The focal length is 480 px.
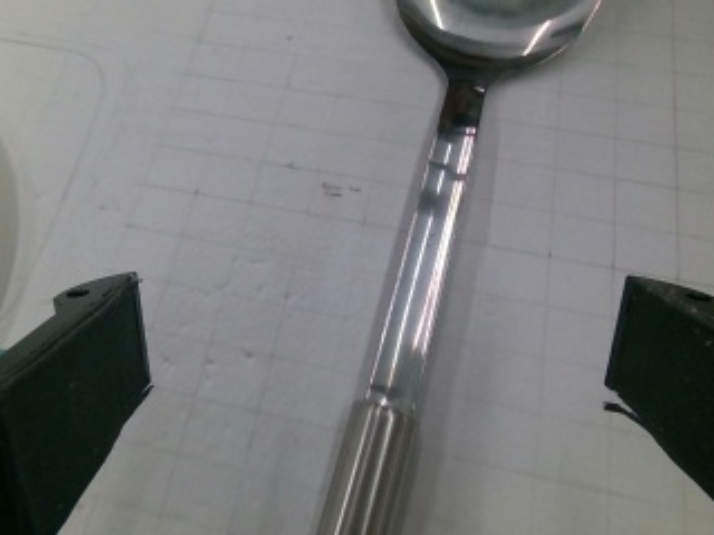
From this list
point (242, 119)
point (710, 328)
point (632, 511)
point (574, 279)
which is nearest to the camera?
point (710, 328)

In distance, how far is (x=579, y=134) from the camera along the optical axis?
0.207 metres

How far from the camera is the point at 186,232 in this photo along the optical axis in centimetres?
19.0

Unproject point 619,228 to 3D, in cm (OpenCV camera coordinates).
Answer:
(10.2, -1.5, 19.4)

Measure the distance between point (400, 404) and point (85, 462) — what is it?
11.7cm

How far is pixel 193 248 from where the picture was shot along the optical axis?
0.188 metres

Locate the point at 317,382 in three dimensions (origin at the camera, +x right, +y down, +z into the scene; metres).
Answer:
(-0.014, 0.041, 0.172)

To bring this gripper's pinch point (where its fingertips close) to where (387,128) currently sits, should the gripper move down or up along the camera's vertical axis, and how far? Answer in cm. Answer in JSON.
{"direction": "up", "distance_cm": 6.6}

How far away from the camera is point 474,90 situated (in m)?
0.210

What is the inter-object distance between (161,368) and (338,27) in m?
0.170

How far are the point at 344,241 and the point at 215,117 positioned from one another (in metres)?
0.082

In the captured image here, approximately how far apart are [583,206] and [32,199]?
226mm

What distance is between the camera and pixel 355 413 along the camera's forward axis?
15.9 cm

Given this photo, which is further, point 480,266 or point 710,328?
point 480,266

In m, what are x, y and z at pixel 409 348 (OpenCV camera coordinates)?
(0.019, 0.029, 0.176)

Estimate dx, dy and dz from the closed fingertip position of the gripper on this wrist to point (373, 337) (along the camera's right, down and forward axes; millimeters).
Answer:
(2, 20, 65)

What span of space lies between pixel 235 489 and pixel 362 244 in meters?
0.099

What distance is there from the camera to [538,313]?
18.2cm

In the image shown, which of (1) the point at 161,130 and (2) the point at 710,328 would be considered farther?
(1) the point at 161,130

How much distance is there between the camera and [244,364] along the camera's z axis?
0.174m

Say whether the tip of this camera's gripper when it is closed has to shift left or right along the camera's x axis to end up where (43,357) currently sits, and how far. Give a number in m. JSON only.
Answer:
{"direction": "left", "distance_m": 0.043}

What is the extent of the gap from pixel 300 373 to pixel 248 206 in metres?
0.071

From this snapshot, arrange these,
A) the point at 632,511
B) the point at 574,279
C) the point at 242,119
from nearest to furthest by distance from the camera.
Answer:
the point at 632,511 < the point at 574,279 < the point at 242,119

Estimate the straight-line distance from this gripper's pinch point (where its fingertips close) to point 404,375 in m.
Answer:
0.070

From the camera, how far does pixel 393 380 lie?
0.566 ft

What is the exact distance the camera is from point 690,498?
0.163m

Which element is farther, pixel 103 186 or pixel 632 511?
pixel 103 186
